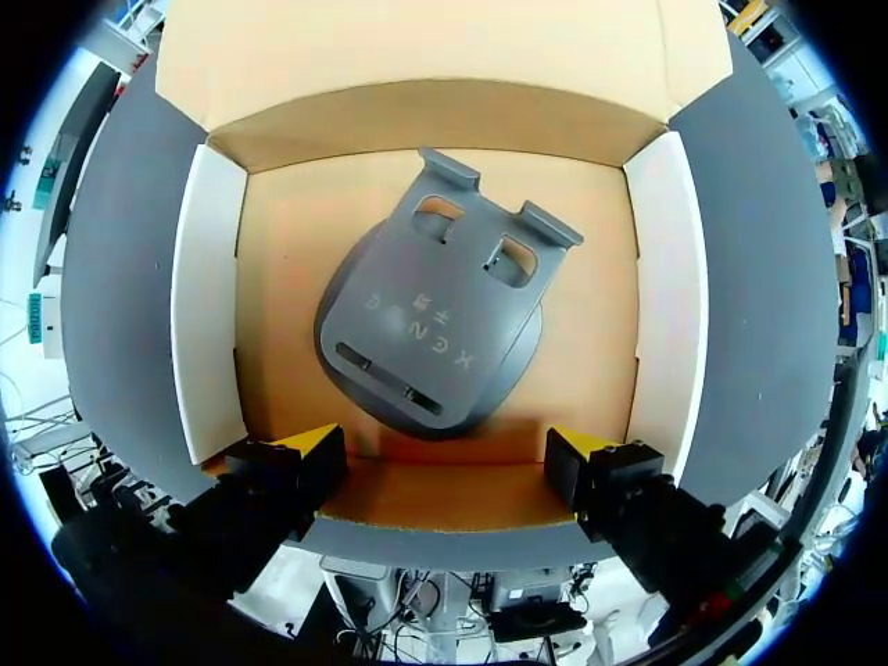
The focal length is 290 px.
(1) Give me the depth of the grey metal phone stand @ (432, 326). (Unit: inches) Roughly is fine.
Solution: approximately 4 inches
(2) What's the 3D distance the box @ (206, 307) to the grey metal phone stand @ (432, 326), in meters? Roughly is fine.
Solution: approximately 0.10 meters
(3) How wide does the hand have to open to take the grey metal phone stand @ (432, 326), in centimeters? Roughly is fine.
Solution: approximately 8 centimeters
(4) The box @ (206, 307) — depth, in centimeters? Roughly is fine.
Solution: approximately 9 centimeters
